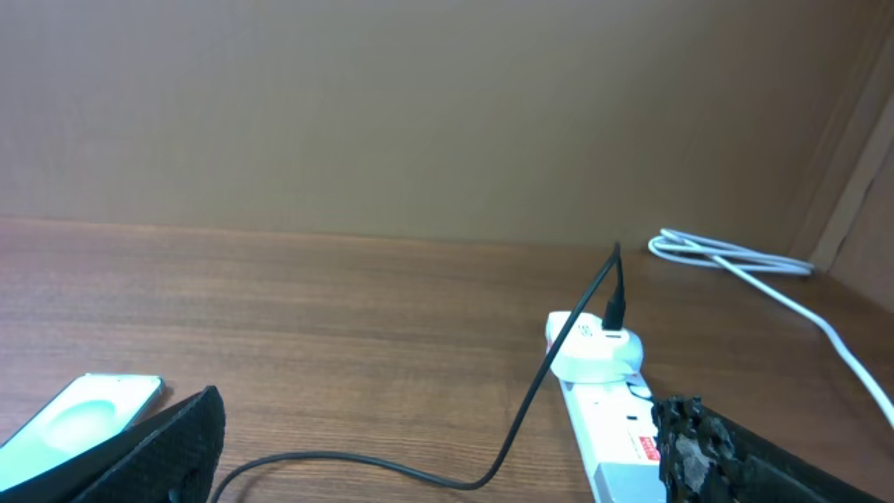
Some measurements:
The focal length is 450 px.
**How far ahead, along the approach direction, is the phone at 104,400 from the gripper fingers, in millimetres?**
Around 175 mm forward.

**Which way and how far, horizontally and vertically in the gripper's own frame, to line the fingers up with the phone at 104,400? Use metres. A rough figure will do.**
The gripper should go 0.24 m to the left and 0.16 m down.

